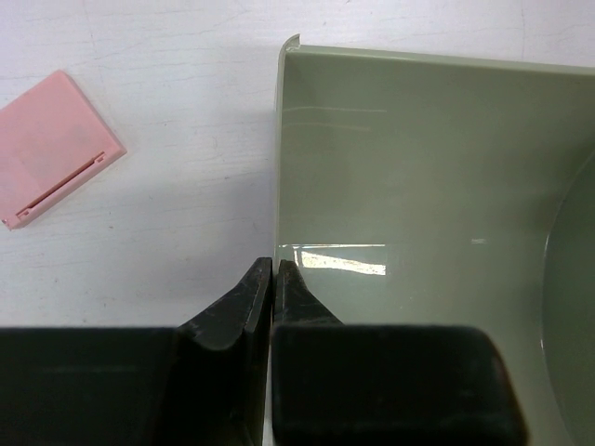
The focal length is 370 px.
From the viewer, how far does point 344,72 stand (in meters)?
0.178

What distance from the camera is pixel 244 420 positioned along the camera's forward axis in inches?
2.86

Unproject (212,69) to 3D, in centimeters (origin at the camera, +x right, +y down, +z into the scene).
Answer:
(-4.4, -8.8, 20.3)

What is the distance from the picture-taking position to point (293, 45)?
0.623 feet

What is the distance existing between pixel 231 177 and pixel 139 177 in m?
0.051

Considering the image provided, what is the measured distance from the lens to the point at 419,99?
7.31 inches

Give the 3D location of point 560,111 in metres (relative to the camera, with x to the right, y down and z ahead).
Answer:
(0.140, -0.060, 0.187)

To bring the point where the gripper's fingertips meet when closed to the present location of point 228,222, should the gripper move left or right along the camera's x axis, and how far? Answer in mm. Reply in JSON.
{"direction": "left", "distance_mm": 30}

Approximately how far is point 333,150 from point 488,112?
0.273ft

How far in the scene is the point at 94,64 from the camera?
0.198 m

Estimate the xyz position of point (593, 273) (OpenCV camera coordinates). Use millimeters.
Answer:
(158, 25, 188)

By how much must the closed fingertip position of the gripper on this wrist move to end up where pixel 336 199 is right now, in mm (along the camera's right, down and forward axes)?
(30, -32, 50)

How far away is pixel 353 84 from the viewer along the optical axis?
18.1cm

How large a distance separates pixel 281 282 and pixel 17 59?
0.198 meters

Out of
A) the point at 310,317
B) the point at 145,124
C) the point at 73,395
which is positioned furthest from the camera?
the point at 145,124

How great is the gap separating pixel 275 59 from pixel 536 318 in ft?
0.699

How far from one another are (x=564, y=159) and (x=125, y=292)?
0.839 ft

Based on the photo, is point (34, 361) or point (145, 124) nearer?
point (34, 361)

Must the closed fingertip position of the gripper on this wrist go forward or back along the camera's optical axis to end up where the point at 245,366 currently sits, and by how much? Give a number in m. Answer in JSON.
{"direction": "back", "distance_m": 0.076}

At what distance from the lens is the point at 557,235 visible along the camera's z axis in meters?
0.206

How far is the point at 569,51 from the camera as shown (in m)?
0.218

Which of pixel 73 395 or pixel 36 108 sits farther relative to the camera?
pixel 36 108

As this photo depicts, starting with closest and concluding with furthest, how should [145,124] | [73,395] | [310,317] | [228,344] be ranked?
[73,395] → [228,344] → [310,317] → [145,124]

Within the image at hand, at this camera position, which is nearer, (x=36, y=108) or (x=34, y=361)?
(x=34, y=361)

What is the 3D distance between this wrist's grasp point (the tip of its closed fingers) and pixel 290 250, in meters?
0.052

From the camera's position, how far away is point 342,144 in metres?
0.192

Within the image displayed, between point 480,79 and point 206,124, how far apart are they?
14.6 cm
